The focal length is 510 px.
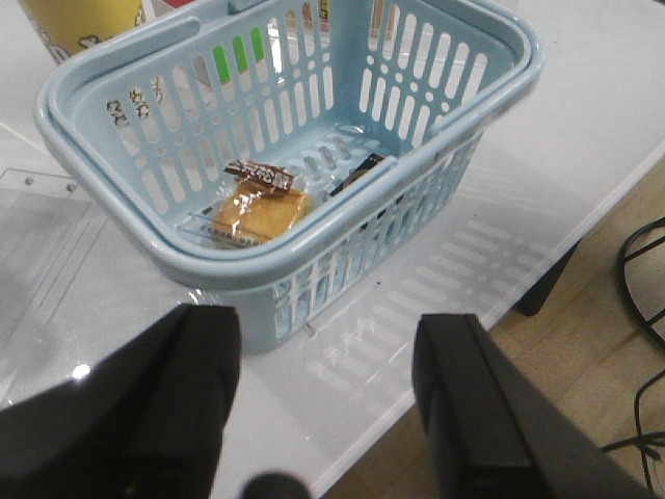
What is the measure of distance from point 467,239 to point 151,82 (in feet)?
1.016

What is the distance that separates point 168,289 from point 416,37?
0.312m

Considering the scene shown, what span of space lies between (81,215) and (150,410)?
48.2 cm

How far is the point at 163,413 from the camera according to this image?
80mm

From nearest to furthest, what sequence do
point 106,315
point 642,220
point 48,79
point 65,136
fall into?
point 65,136 → point 48,79 → point 106,315 → point 642,220

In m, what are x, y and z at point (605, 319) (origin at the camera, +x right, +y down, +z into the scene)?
(0.644, 0.221, 1.217)

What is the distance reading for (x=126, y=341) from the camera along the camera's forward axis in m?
0.431

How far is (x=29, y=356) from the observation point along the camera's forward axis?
0.423 metres

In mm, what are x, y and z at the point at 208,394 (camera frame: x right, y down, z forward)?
(-21, 28, 85)

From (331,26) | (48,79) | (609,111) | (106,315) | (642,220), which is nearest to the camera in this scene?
(48,79)

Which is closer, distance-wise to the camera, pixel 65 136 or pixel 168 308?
pixel 65 136

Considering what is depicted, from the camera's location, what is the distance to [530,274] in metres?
0.468

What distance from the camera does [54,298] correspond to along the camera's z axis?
45.4cm

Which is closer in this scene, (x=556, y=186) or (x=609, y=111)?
(x=556, y=186)

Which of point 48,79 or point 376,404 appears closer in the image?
point 48,79

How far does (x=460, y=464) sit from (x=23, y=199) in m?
0.558

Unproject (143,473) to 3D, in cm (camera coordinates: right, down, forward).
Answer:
(-2.7, 3.5, 7.2)

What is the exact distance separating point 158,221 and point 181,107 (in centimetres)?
17.7

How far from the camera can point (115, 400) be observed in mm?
76

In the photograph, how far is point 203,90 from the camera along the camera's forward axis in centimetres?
44.4

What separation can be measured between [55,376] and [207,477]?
39.2 centimetres

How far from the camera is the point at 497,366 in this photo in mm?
93

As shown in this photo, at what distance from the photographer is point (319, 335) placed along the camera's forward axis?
0.432 metres
